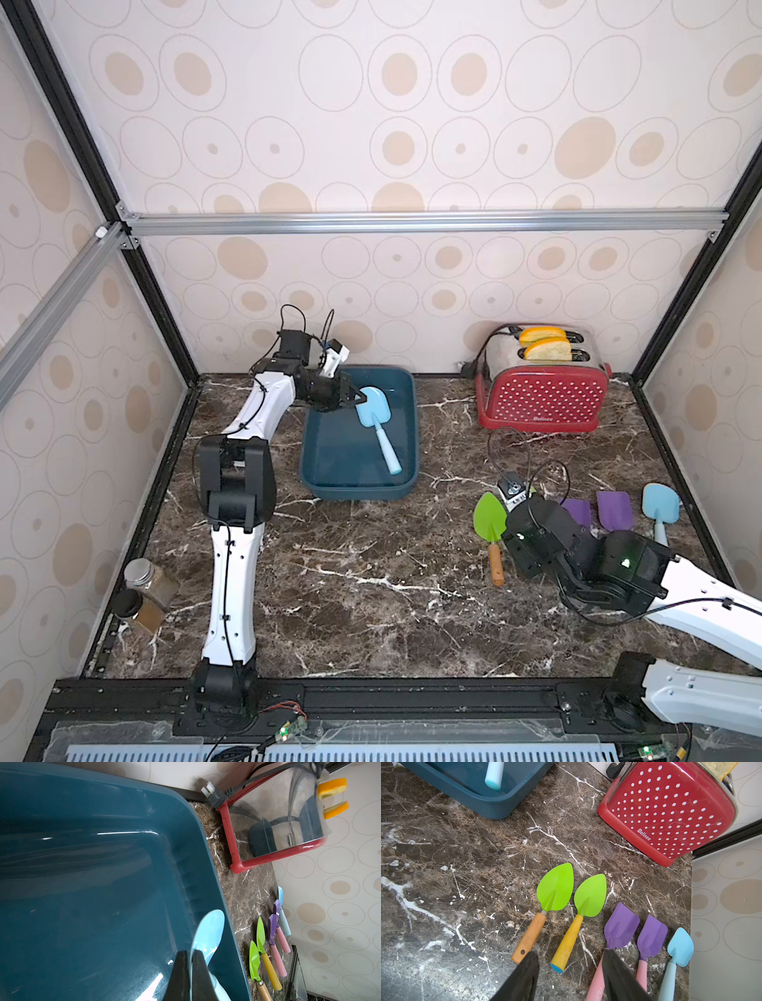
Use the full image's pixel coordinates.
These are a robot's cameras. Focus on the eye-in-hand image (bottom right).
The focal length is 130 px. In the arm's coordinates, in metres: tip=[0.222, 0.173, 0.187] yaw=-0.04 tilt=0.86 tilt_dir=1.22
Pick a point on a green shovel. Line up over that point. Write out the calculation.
Green shovel: at (590, 896)
Where the gripper would land: (539, 941)
Gap right in the picture ≈ 0.107 m
Gap up in the picture ≈ 0.089 m
Picture right, in the arm's axes = (cos(yaw), sin(yaw)) = (cos(-0.04), sin(-0.04)) = (0.999, -0.040)
Picture up, in the arm's axes = (-sin(yaw), cos(yaw)) = (0.040, 0.999)
Move = gap right * picture right + gap up * picture up = 0.107 * (0.999, -0.040) + 0.089 * (0.040, 0.999) = (0.110, 0.085) m
Target = tip + move = (0.222, 0.173) + (0.110, 0.085) = (0.332, 0.258) m
Length of the move = sqrt(0.110^2 + 0.085^2) = 0.139 m
Lined up before moving (within 0.02 m)? 0.139 >= 0.02, so no
